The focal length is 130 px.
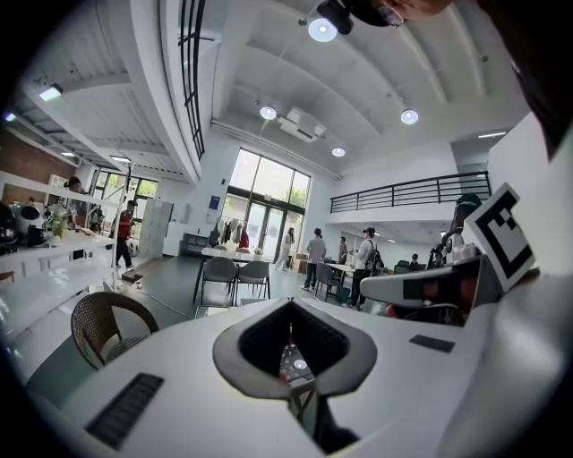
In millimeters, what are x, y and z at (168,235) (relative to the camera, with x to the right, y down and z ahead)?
(-3603, 137, 3270)

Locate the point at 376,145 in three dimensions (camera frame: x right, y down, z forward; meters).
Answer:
(3.601, -3.564, 4.500)

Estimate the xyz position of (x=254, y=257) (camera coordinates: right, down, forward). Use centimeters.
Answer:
(-58.6, 44.2, 222.9)

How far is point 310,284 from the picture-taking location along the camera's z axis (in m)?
3.406

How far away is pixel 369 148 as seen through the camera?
15.746 feet

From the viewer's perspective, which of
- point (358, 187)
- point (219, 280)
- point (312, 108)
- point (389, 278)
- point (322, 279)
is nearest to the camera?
point (389, 278)

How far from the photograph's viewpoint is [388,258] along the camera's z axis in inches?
255.17

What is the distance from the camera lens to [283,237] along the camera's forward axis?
564.7 centimetres

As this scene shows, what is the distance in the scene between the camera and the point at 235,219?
14.356 ft

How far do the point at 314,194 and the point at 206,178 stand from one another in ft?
14.544

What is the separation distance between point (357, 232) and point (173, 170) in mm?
8371

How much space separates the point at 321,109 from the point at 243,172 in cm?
371.8

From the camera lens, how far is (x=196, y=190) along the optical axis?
3943 millimetres

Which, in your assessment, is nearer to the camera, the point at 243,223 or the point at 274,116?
the point at 274,116

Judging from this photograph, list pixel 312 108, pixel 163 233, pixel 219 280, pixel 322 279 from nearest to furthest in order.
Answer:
pixel 219 280 → pixel 322 279 → pixel 163 233 → pixel 312 108

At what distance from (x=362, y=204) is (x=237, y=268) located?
4990mm

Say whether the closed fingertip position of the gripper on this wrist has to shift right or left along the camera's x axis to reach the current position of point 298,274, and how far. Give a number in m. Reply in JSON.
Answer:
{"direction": "right", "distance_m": 0.314}

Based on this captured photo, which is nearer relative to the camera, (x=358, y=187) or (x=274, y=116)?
(x=274, y=116)

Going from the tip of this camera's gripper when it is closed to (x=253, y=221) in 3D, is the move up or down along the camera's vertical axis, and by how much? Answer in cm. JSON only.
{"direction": "up", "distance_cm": 42.8}

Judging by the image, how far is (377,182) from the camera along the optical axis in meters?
4.452

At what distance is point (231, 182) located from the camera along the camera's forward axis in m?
4.642

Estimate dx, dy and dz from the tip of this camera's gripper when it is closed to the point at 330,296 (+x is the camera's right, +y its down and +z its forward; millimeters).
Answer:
(940, 1452, 2759)

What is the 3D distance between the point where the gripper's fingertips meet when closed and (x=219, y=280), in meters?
1.930

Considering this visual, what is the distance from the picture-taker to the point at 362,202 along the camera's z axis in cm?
493.5

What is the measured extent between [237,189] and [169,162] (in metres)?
2.433

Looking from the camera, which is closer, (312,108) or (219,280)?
(219,280)

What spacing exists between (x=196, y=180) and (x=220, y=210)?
1.285m
